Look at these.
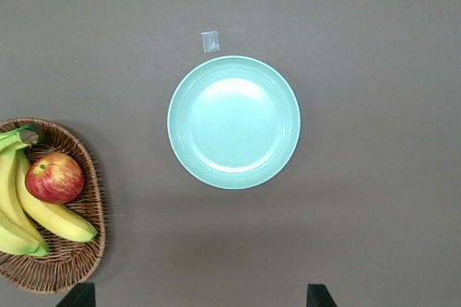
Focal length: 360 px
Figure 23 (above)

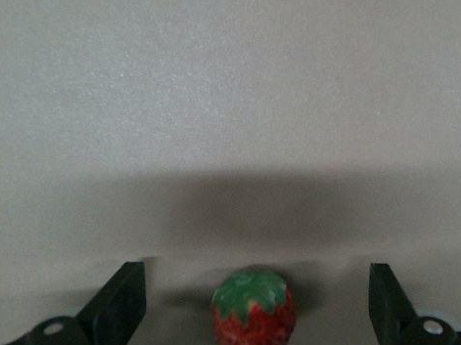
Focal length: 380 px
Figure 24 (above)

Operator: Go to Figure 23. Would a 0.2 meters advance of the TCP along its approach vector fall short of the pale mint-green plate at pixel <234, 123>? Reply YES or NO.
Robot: YES
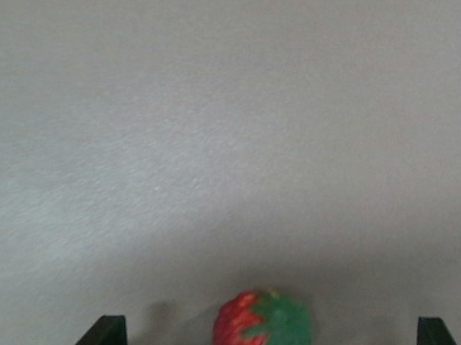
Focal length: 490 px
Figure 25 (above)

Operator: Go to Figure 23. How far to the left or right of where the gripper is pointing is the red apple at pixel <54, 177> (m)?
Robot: left 0.235 meters
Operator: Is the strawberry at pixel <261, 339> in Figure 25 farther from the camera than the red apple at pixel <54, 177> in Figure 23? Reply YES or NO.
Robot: NO
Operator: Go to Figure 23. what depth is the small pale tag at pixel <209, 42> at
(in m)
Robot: 0.540 meters
